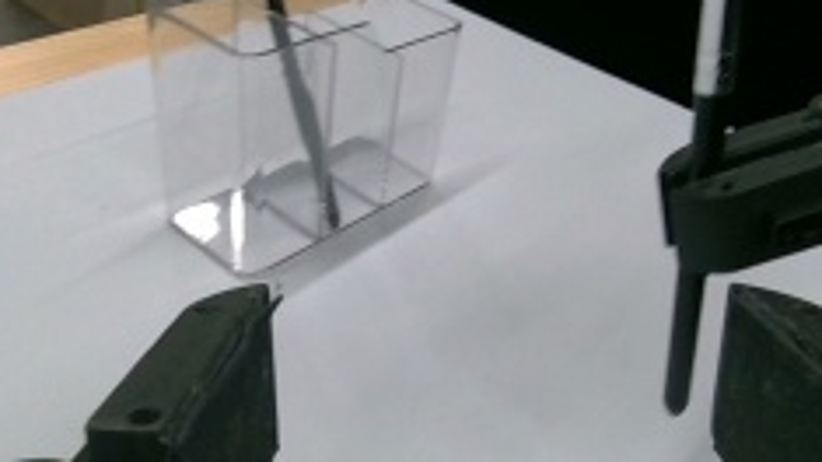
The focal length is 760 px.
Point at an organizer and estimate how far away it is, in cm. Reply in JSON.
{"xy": [299, 96], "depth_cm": 28.5}
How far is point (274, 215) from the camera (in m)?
0.31
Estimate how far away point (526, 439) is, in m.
0.28
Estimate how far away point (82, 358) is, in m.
0.28
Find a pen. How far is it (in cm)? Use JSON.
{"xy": [718, 40], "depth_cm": 16.8}
